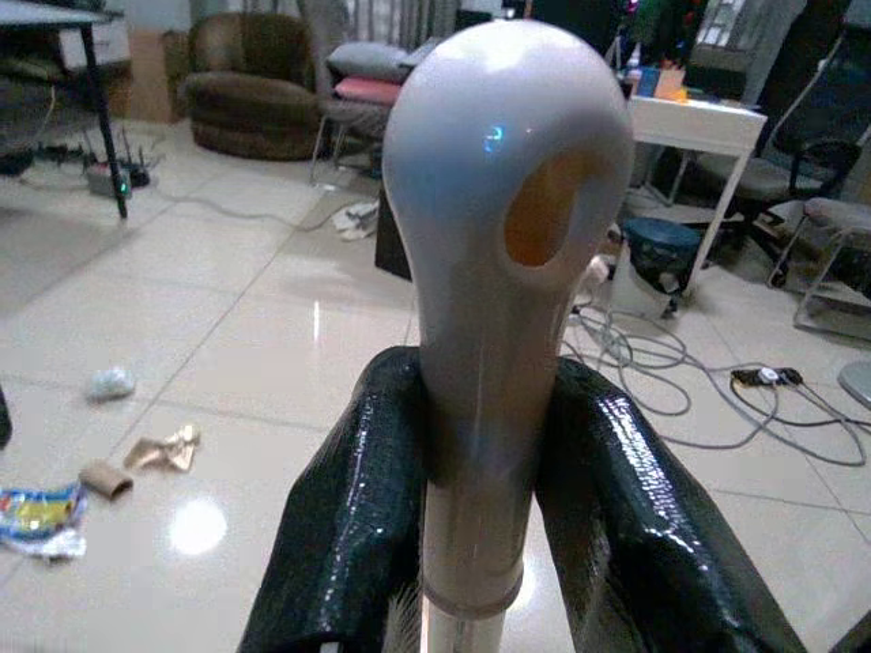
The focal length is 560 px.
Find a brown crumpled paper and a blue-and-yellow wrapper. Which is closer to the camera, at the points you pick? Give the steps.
Brown crumpled paper: at (163, 446), depth ≈ 110.4 cm
Blue-and-yellow wrapper: at (38, 516), depth ≈ 93.5 cm
Comparison: 93.5 < 110.4
Answer: blue-and-yellow wrapper
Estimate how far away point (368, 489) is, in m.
0.062
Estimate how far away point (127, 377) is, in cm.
124.1
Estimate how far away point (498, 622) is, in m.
0.120
